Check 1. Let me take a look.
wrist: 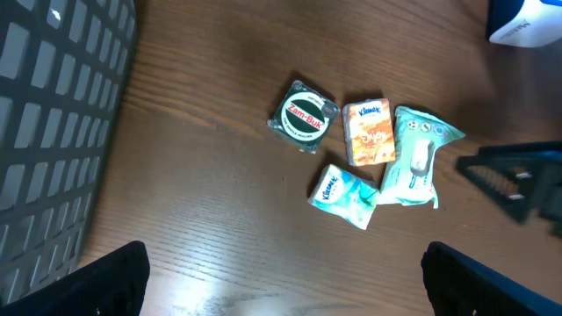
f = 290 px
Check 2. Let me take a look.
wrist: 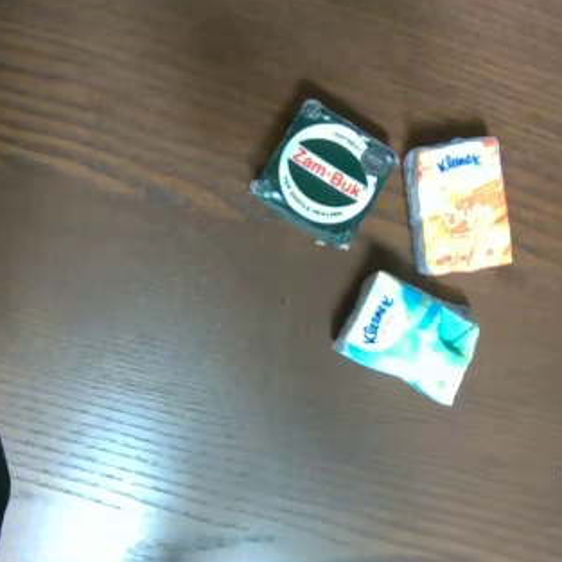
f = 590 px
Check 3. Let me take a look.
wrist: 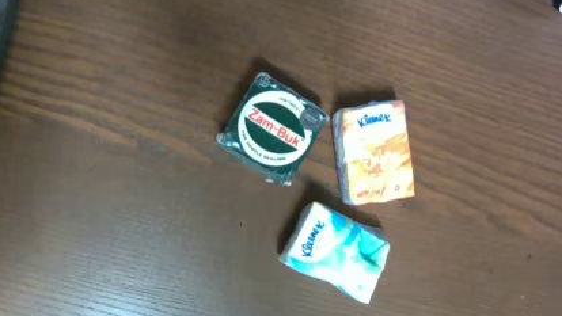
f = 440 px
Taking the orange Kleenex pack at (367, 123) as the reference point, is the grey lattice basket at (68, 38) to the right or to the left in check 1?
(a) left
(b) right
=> a
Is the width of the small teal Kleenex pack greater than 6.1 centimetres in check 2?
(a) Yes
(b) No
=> b
